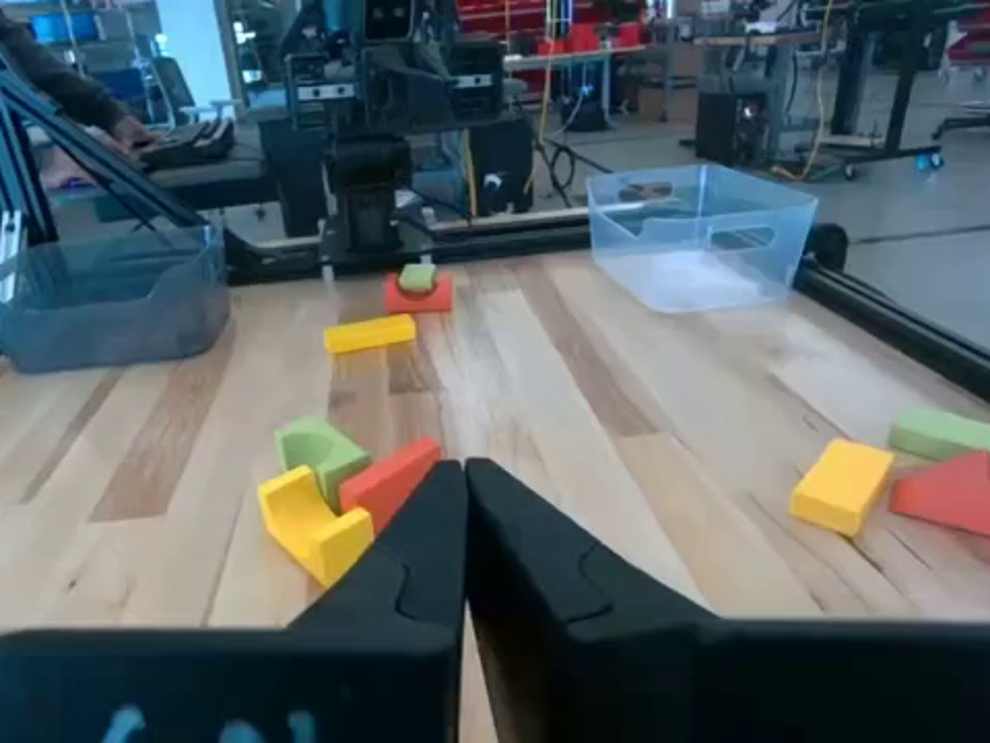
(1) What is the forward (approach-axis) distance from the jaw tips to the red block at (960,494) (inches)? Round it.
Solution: 7 inches along the approach axis.
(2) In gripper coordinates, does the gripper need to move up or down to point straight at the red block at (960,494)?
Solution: The gripper should go down.
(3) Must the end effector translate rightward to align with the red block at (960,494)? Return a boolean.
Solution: True
